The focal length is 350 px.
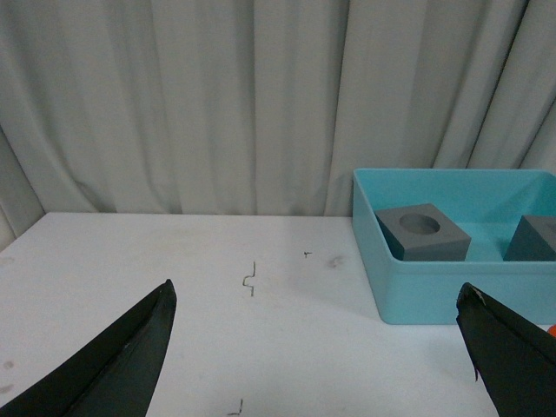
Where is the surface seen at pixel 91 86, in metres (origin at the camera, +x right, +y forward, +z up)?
(-0.264, 0.488, 0.181)

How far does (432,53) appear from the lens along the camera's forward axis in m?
0.468

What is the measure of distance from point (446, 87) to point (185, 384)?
20.11 inches

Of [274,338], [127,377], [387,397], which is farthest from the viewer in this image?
[274,338]

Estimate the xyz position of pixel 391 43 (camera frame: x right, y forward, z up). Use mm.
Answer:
(146, 443, 219)

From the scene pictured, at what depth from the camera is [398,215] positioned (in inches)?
18.35

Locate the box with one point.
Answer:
(434, 291)

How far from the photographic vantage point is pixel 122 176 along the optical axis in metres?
0.582

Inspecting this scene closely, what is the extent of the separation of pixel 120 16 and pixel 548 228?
2.042 feet

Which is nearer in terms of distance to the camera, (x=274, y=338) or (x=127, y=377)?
(x=127, y=377)

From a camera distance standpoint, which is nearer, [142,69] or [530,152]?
[142,69]

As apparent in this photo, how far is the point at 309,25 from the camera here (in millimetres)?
442

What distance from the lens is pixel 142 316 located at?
0.271 feet

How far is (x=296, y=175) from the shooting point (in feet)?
1.874

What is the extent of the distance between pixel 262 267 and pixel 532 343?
443 mm

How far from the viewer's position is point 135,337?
7.7cm

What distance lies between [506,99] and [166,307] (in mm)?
566

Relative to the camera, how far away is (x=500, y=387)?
0.273 feet
